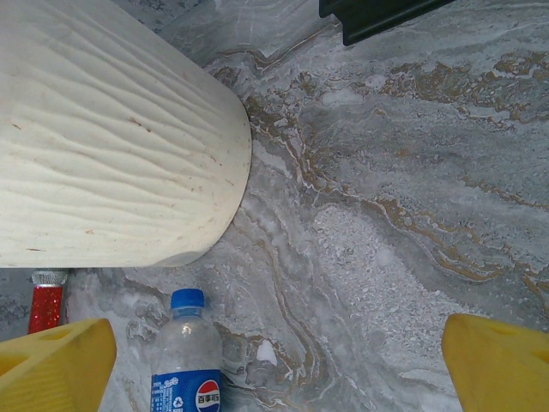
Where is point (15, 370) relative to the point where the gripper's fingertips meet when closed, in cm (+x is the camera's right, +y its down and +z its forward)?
(-5.1, -0.4, -2.9)

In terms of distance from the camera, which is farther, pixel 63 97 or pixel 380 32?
pixel 380 32

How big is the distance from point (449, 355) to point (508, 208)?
0.448ft

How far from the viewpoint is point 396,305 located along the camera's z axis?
21.8cm

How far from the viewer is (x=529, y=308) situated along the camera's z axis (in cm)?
17.5

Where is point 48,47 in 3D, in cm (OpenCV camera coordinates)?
(-12.6, -8.8, 18.4)

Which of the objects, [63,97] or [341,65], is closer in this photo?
[63,97]

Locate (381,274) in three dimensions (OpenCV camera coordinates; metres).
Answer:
(0.072, 0.046, 0.229)

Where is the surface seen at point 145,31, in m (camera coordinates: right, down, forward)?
(-0.103, -0.138, 0.262)

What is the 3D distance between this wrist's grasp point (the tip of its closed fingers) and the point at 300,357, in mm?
180

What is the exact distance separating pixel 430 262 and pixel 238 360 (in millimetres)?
183

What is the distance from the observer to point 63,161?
7.74 inches

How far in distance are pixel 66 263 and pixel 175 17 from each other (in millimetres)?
430

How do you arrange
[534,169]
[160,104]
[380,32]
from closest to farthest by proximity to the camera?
[534,169], [160,104], [380,32]

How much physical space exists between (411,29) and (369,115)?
0.070m

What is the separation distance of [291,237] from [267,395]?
12.8 cm

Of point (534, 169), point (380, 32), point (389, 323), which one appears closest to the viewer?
point (534, 169)

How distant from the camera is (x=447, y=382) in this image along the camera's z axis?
19.2 centimetres

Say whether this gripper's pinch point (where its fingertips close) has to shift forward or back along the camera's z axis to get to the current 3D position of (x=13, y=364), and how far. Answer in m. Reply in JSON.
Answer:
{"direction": "back", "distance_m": 0.023}

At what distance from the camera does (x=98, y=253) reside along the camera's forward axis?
0.860 feet

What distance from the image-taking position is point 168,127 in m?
0.250

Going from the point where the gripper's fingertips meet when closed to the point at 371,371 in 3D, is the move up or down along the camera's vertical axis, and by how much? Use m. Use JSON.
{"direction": "down", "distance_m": 0.073}

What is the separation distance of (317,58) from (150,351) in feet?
1.156

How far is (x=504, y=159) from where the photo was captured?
0.196 m

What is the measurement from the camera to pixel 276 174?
0.307 metres

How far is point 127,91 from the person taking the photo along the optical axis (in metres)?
0.223

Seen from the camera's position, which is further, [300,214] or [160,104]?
[300,214]
